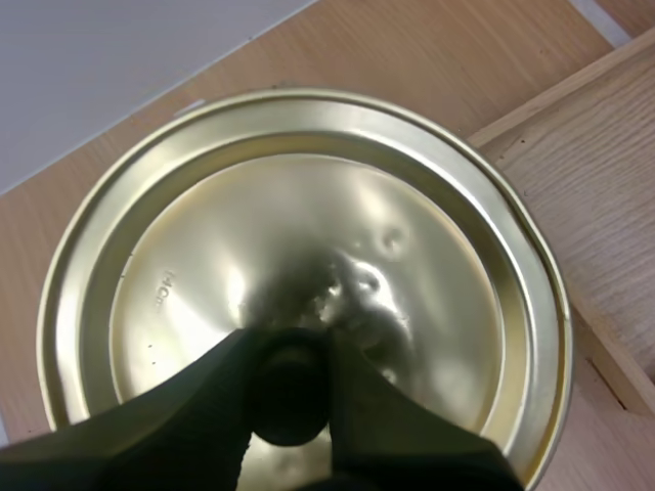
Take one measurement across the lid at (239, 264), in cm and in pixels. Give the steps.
Physical size ≈ 17.8 cm
Edge pixels: (61, 243), (565, 305)
Size in pixels = √((565 - 61)² + (305 - 243)²) = 508 px
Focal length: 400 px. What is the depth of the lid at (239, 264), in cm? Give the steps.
Distance = focal length · physical size / size in pixels = 400 · 17.8 / 508 = 14.0 cm
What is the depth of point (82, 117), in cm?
27.2
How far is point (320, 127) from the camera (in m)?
0.141
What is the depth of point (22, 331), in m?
0.251
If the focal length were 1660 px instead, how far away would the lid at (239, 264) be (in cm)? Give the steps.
Distance = focal length · physical size / size in pixels = 1660 · 17.8 / 508 = 58.2 cm
